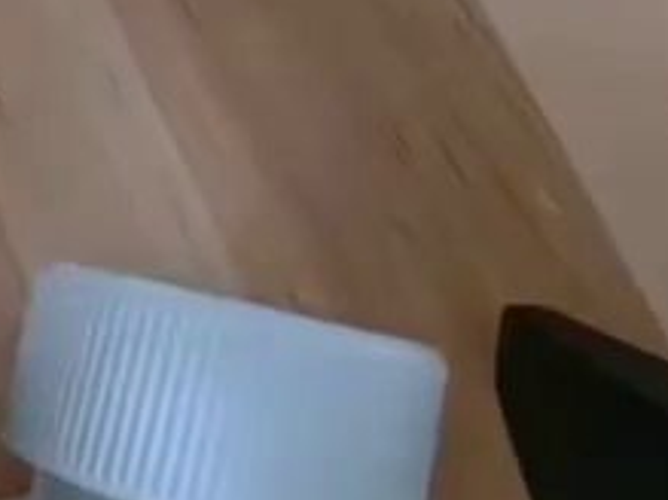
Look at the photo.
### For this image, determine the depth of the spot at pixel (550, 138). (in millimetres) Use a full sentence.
The distance between the lens and the spot at pixel (550, 138) is 127 millimetres.

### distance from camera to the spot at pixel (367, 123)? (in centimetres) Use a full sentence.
The spot at pixel (367, 123) appears at a camera distance of 12.6 centimetres.

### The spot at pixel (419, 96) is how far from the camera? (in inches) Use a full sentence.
Looking through the camera, the spot at pixel (419, 96) is about 5.0 inches away.

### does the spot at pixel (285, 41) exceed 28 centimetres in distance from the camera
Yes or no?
No

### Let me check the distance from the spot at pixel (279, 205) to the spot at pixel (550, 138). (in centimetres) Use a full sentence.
Measured in 3D, the distance from the spot at pixel (279, 205) to the spot at pixel (550, 138) is 3.4 centimetres.

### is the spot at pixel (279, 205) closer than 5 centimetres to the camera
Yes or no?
No

